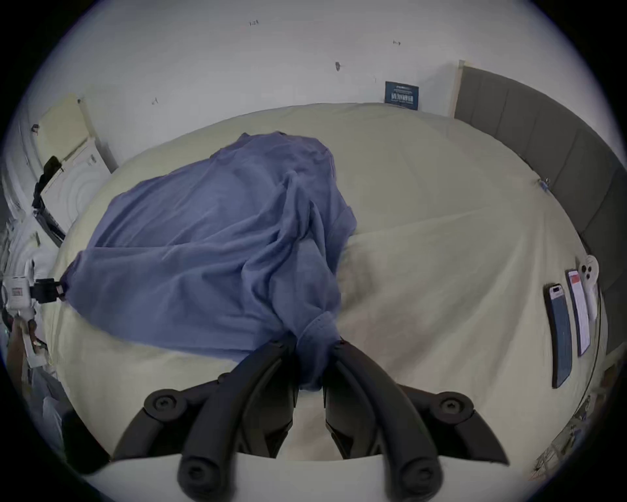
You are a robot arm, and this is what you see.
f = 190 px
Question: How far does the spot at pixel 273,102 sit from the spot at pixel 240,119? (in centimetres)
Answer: Approx. 20.6 centimetres.

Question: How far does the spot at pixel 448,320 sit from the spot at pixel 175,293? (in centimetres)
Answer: Approx. 24.9 centimetres.

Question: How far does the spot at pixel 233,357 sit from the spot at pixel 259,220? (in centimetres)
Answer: Approx. 12.6 centimetres.

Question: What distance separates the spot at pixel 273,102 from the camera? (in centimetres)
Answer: Approx. 67.6 centimetres.

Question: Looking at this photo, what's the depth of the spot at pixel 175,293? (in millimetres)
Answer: Approx. 143 millimetres.

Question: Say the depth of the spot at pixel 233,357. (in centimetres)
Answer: Approx. 12.3 centimetres.

